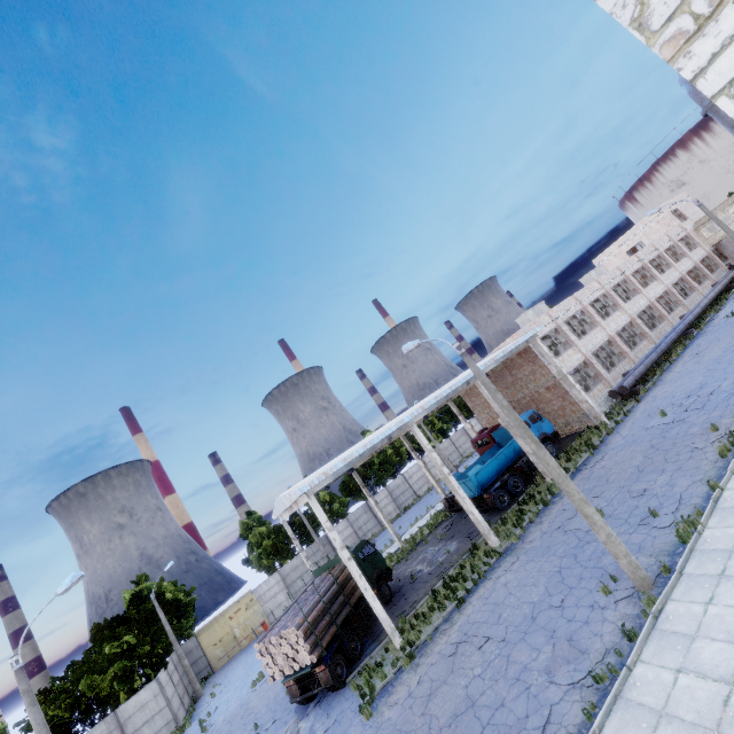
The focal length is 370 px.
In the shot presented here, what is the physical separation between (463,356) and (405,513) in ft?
118

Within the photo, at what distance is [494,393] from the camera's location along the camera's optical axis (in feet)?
39.1

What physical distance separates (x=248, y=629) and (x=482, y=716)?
33594 mm

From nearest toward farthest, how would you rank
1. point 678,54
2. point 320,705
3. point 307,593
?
point 678,54 < point 320,705 < point 307,593

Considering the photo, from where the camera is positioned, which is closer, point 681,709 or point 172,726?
point 681,709

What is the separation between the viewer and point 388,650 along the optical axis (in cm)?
1667

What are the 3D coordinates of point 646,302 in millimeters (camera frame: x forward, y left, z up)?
(36531, -27798, 6450)

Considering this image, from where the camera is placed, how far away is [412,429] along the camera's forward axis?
832 inches

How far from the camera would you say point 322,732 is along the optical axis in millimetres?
14344

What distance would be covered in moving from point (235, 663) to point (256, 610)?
4.89m

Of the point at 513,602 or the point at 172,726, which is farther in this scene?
the point at 172,726

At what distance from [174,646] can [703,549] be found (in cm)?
3693

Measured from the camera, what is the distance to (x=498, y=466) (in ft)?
81.3

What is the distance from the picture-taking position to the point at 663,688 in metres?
7.86

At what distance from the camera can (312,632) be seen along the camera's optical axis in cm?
1681

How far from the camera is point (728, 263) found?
43.5 m

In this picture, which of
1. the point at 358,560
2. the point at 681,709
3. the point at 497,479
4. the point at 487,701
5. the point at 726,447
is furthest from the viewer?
the point at 497,479

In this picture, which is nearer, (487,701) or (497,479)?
(487,701)

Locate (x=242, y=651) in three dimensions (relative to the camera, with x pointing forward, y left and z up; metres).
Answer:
(34.16, 11.58, -26.52)

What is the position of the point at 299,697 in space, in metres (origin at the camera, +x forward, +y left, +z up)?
(16.42, 3.00, -14.81)

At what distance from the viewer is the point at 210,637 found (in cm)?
3475

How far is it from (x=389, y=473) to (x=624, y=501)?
1460 inches

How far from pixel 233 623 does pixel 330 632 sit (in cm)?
2497
